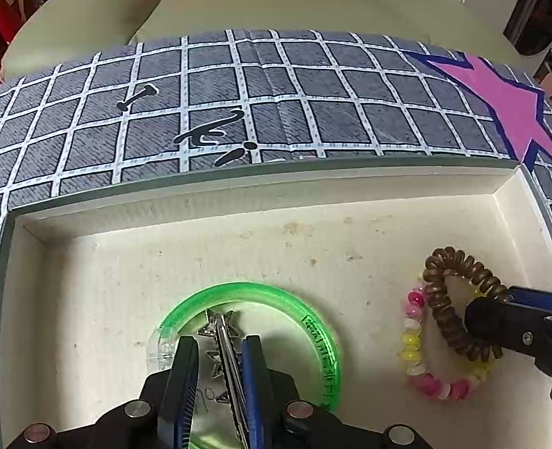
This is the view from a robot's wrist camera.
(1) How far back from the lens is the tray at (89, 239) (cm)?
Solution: 14 centimeters
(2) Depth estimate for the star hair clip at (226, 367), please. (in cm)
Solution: 12 centimeters
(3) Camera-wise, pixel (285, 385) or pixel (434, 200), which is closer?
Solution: Pixel (285, 385)
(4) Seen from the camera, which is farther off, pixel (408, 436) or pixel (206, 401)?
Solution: Pixel (206, 401)
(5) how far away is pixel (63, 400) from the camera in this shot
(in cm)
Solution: 11 centimeters
